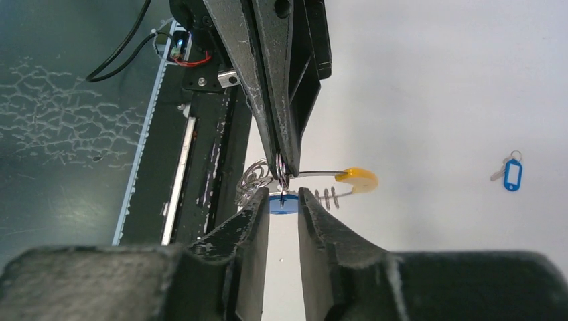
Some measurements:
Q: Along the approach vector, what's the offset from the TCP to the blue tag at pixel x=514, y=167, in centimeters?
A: 17.6
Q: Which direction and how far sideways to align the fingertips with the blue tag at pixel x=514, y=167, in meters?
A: right 0.342
